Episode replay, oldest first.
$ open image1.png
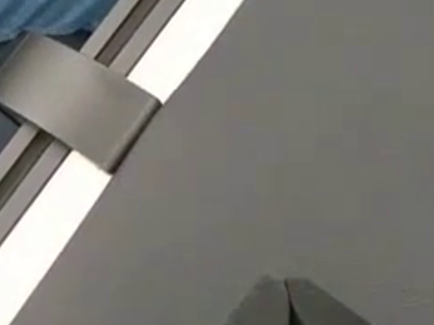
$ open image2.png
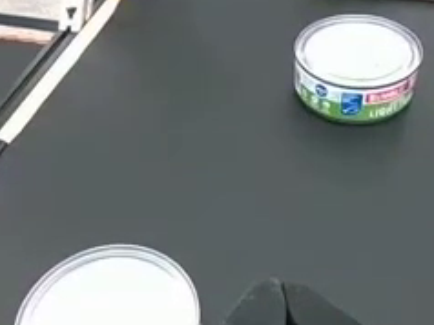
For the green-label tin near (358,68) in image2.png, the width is 8.1 centimeters.
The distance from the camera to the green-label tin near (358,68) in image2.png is 38.9 centimeters.
